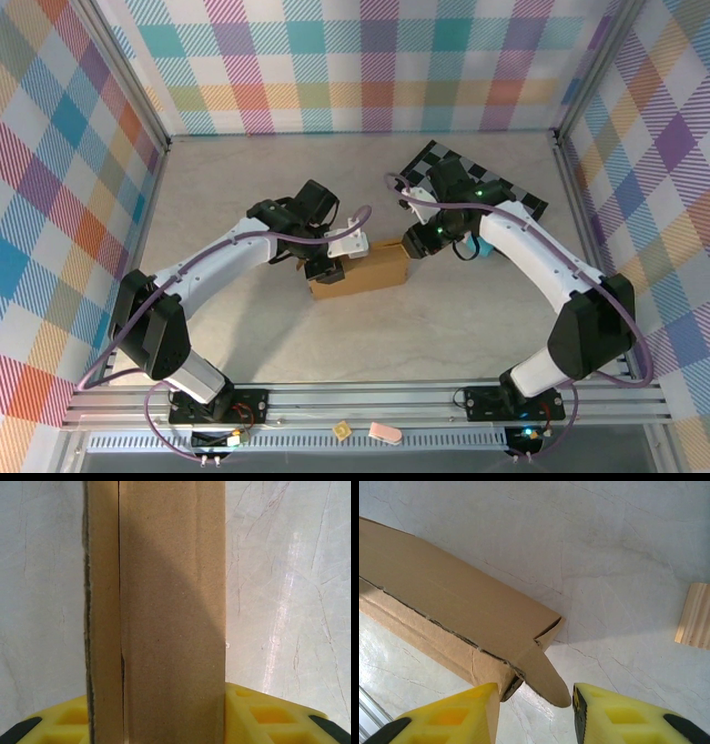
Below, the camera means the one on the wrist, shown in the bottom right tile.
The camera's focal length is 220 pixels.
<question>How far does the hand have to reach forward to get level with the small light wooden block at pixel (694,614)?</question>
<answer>approximately 4.4 inches</answer>
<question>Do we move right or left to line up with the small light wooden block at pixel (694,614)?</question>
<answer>right</answer>
